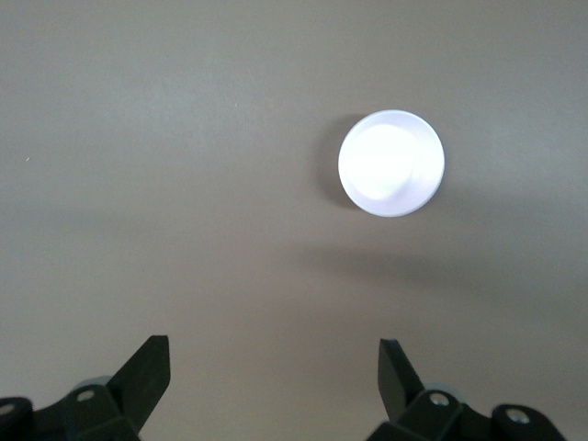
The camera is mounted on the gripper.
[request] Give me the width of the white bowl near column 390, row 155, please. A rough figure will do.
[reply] 5 inches
